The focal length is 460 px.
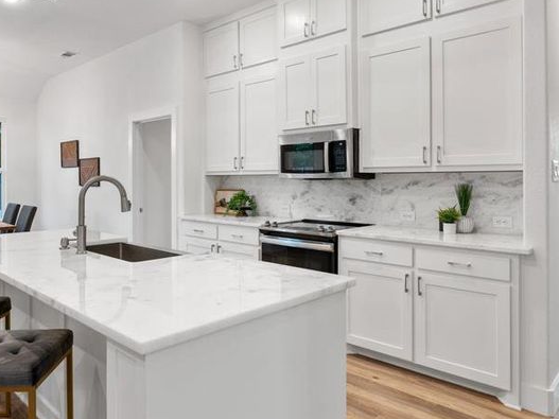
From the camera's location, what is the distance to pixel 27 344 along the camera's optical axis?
1.72m

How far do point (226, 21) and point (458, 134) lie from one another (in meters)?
2.64

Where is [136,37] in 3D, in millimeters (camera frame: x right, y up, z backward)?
(-1676, 2008, -5106)

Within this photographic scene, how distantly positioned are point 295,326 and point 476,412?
1664 millimetres

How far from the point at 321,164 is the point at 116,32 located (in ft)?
9.69

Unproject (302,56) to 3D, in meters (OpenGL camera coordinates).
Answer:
(0.18, 1.26, -3.74)

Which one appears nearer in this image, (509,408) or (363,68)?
(509,408)

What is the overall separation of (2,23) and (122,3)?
1.51 m

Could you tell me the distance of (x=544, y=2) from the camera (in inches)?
101

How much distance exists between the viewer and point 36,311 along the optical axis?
2345mm

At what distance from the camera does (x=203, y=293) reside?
5.09 ft

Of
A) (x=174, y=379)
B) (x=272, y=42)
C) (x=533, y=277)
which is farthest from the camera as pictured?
(x=272, y=42)

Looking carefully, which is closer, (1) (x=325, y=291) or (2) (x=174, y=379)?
(2) (x=174, y=379)

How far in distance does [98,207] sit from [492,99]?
4798 mm

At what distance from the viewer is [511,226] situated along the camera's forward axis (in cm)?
325

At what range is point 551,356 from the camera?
275 centimetres

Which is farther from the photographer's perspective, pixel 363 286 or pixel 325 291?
pixel 363 286

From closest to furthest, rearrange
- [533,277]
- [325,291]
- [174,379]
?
[174,379] < [325,291] < [533,277]

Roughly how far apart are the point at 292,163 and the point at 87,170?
3442 millimetres

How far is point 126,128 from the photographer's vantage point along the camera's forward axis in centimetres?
540

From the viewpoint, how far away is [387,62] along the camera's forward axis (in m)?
3.35

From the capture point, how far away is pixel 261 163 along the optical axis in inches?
170

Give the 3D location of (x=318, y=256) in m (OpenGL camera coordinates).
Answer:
(0.27, -0.33, -3.43)
